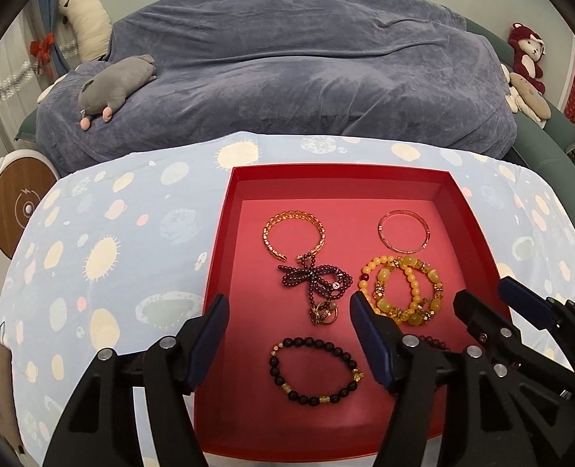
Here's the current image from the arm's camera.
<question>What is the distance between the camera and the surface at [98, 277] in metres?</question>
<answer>0.203 m.</answer>
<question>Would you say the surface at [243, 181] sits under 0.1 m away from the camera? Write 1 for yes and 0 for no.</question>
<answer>0</answer>
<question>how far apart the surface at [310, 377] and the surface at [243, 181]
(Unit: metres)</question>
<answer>0.194 m.</answer>
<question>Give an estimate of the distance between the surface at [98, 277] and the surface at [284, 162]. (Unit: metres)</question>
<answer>0.277 m.</answer>
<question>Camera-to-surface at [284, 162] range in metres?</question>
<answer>0.298 m.</answer>
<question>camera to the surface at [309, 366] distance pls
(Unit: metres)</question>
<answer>0.157 m.</answer>
